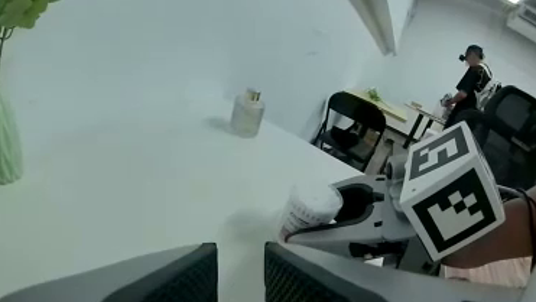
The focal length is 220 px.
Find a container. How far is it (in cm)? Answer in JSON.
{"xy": [315, 204], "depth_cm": 21.0}
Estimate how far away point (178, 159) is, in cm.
34.4
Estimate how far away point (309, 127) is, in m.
1.554
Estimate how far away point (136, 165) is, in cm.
30.4
